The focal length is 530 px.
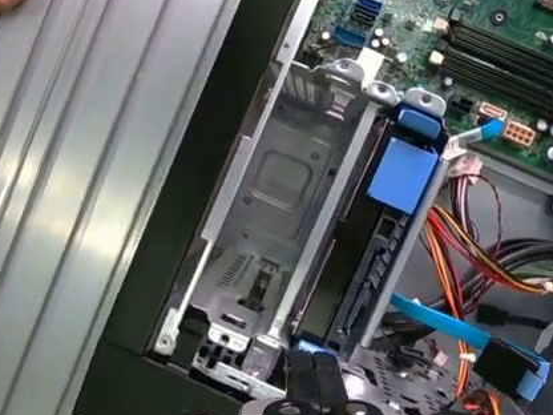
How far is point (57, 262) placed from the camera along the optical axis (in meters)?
0.40

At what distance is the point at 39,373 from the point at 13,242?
0.10 meters

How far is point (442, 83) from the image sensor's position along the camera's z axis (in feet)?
1.11

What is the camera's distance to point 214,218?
0.690 feet

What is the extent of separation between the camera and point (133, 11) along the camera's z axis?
37.2cm

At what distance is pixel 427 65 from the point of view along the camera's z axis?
1.119 ft

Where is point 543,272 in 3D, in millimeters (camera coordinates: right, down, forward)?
(171, 41, 339)

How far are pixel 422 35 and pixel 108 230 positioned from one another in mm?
261

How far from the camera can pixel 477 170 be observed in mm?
346

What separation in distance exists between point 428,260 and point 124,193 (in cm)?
22.3

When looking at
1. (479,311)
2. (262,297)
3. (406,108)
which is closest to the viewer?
(406,108)

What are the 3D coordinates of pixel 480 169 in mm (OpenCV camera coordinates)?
(139, -26, 355)

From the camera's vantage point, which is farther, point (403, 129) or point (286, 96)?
point (286, 96)

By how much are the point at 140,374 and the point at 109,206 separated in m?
0.20

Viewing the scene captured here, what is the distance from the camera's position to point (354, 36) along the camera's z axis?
339 mm

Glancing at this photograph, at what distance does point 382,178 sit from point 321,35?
161mm

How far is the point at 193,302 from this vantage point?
8.94 inches

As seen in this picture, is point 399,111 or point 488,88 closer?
point 399,111

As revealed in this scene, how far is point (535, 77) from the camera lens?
33.2 centimetres

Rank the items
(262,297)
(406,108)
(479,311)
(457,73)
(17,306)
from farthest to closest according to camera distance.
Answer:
1. (17,306)
2. (479,311)
3. (457,73)
4. (262,297)
5. (406,108)

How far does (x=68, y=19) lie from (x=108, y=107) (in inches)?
2.79

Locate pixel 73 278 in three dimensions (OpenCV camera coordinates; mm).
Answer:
(-151, 53, 396)

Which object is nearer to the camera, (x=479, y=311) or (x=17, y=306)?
(x=479, y=311)
